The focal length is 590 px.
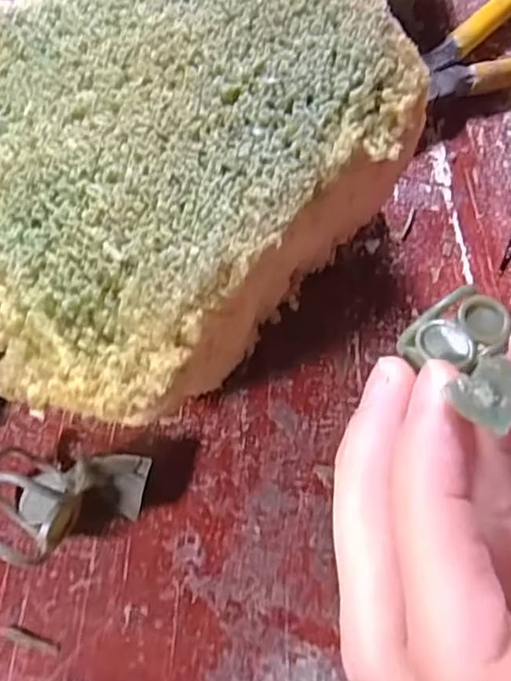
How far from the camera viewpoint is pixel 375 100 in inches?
4.52

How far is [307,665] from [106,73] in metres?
0.133

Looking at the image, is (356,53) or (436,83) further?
(436,83)

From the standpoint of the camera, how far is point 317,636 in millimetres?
148

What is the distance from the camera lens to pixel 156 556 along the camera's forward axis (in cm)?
14.8

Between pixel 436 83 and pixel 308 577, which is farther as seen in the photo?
pixel 436 83

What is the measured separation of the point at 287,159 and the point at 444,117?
0.099 metres

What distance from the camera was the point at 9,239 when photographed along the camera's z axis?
4.66 inches

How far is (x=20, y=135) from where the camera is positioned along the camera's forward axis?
0.400 ft

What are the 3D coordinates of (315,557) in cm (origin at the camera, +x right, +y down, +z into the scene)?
(1.3, 4.5, 15.1)

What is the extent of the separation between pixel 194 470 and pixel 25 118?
0.091m

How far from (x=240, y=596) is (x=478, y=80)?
0.160 meters

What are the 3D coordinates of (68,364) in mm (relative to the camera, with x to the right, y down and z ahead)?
(-35, 3, 114)

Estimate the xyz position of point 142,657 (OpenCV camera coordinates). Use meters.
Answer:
(-0.023, 0.061, 0.143)

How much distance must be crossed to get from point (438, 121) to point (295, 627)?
0.145 m

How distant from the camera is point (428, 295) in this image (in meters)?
0.169

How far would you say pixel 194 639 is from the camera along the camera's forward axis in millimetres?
145

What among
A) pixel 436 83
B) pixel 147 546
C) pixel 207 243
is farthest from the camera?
pixel 436 83

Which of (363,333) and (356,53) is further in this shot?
(363,333)

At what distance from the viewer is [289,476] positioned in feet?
0.507

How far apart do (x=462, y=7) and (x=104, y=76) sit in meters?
0.153

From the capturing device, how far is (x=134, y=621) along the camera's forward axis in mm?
145

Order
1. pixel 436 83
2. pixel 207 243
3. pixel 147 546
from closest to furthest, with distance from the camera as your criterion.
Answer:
pixel 207 243
pixel 147 546
pixel 436 83
